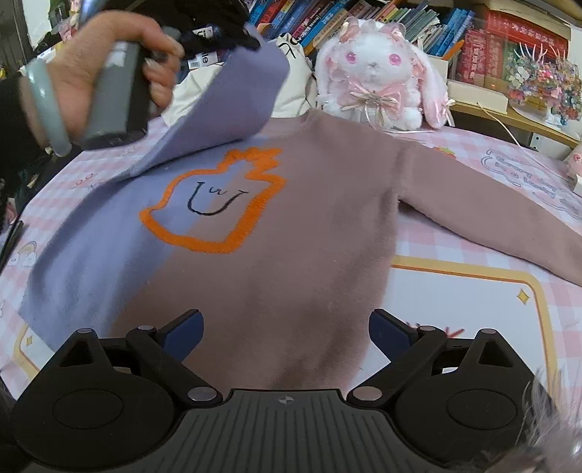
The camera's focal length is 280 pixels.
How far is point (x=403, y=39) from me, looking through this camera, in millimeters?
299

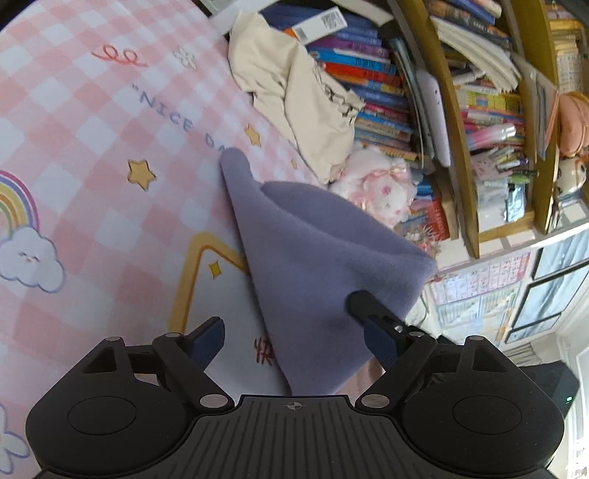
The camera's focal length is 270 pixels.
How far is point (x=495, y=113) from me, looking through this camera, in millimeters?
461

